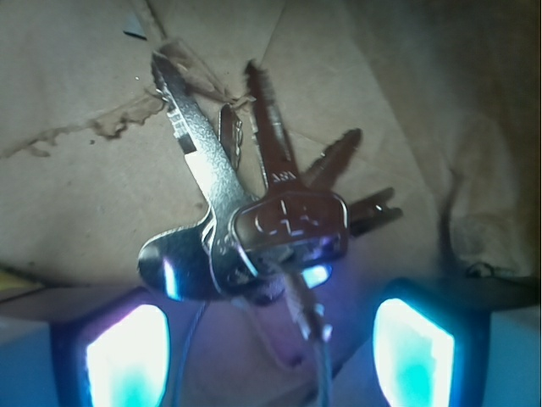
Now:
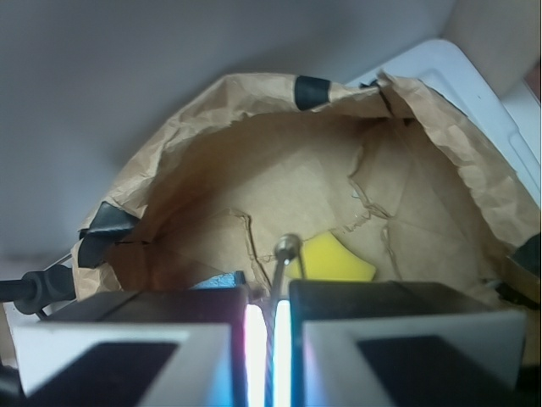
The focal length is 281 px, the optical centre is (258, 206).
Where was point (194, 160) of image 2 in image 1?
out of view
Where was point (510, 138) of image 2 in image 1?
out of view
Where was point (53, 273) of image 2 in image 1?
out of view
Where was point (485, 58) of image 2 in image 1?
out of view
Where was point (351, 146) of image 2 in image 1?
out of view
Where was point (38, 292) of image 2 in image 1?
out of view
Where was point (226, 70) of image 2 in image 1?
out of view
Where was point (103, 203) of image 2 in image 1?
out of view
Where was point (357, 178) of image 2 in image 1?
out of view
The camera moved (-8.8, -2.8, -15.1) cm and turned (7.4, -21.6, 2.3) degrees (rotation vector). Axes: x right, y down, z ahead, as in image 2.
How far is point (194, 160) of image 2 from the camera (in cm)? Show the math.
In image 1: out of view, so can't triangulate
Depth ≈ 22.2 cm
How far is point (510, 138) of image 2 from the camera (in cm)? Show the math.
In image 1: out of view, so can't triangulate
Depth ≈ 20.9 cm
